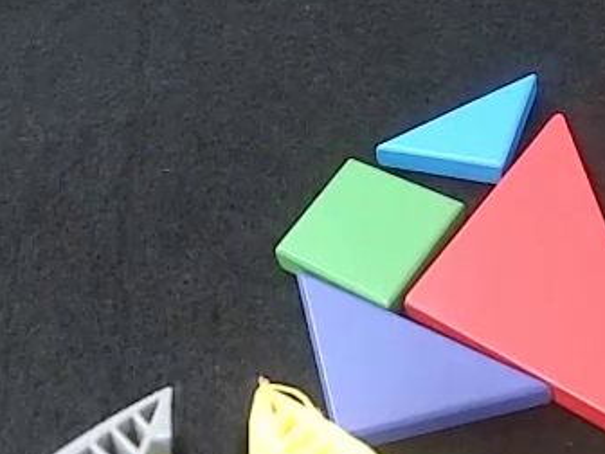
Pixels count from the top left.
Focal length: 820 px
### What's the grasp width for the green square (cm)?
around 3.4cm

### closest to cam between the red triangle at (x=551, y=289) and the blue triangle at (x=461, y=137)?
the red triangle

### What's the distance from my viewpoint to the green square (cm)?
around 20.7cm

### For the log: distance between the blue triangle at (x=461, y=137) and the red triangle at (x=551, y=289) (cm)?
around 5.2cm

